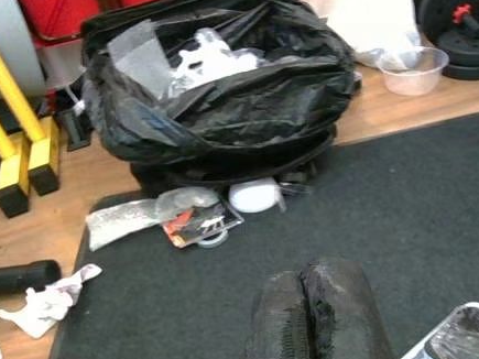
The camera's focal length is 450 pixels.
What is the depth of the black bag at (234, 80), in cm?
79.9
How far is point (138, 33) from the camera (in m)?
0.879
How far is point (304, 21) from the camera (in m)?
0.886
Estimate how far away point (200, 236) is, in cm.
80.2
